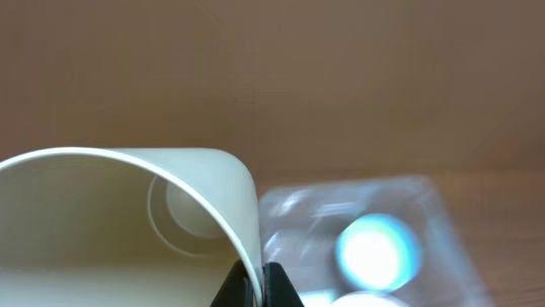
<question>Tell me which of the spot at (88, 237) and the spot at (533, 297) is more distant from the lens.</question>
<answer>The spot at (533, 297)</answer>
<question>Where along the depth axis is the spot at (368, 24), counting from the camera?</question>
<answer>Around 17.2in</answer>
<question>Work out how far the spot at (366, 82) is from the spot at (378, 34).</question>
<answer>Around 3.2in</answer>
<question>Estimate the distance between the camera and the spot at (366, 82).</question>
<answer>Around 20.2in</answer>
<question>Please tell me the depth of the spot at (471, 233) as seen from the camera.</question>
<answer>Around 24.8in</answer>
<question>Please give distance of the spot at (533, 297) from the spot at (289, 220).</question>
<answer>Around 16.9in</answer>
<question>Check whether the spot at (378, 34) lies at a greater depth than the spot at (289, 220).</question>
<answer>Nope</answer>
